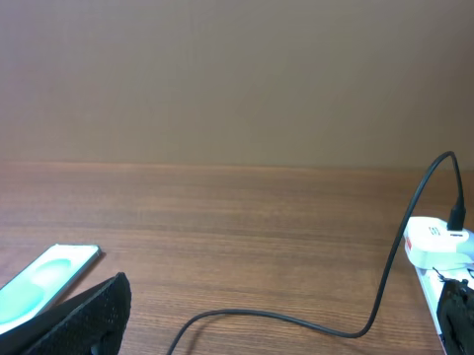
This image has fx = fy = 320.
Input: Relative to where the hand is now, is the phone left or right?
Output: left
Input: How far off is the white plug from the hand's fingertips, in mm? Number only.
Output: 283
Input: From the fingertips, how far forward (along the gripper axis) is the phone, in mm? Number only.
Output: 187
